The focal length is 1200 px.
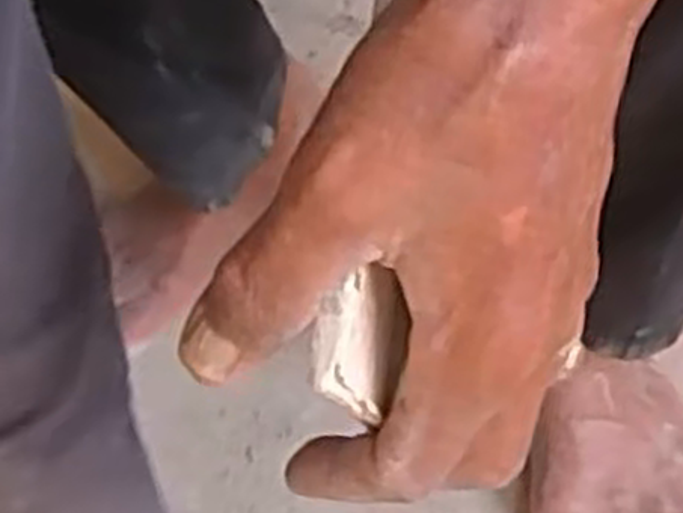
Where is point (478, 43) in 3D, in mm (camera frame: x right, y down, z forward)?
(27, -43, 239)

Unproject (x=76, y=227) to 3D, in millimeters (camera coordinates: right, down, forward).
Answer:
(-77, -8, 353)

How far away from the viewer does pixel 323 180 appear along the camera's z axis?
24.3 centimetres

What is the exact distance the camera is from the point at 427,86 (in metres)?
0.24

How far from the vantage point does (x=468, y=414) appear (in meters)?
0.27

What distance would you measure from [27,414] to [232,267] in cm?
11.1

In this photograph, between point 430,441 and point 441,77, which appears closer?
point 441,77

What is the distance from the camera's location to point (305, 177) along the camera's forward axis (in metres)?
0.24

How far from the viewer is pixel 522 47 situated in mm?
239

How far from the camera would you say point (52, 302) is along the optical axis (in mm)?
343

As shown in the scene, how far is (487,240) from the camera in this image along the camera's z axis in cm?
25.1

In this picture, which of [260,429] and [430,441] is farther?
[260,429]

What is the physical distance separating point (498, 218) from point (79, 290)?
15.1 centimetres

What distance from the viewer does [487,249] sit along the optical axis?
25.2 cm

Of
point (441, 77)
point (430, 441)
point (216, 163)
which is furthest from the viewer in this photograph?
point (216, 163)

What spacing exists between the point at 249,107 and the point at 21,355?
36.6 cm

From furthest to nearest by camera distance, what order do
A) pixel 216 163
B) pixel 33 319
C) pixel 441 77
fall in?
pixel 216 163
pixel 33 319
pixel 441 77

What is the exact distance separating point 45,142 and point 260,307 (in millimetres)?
112

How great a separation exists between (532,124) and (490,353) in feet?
0.17

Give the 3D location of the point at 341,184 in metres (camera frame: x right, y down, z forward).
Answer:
(0.000, -0.014, 0.242)

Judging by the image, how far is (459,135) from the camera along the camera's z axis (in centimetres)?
24.1

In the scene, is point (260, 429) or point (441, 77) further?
point (260, 429)

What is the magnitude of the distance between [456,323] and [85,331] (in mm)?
137
